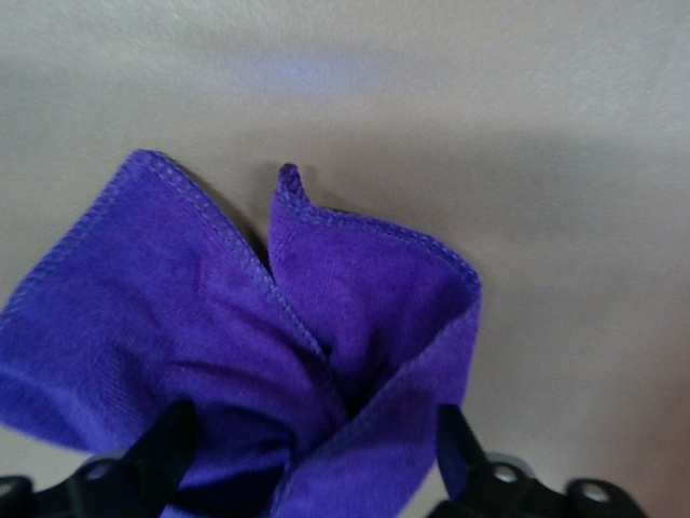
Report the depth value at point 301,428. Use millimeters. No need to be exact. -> 148
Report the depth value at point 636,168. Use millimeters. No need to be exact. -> 143
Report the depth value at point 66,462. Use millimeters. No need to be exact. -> 190
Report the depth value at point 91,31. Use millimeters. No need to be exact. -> 126
